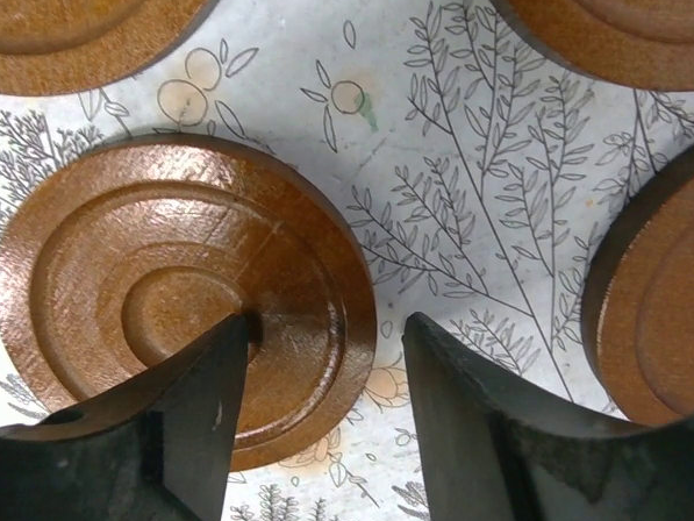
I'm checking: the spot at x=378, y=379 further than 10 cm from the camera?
yep
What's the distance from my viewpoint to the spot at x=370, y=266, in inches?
The spot at x=370, y=266 sits about 5.7 in away.
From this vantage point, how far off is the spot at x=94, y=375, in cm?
Somewhere near 15.0 cm.
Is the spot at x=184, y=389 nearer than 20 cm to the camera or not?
yep
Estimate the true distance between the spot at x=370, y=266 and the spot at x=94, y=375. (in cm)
Looks like 9.0 cm.
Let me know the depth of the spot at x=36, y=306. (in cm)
I'd say 13.9 cm.
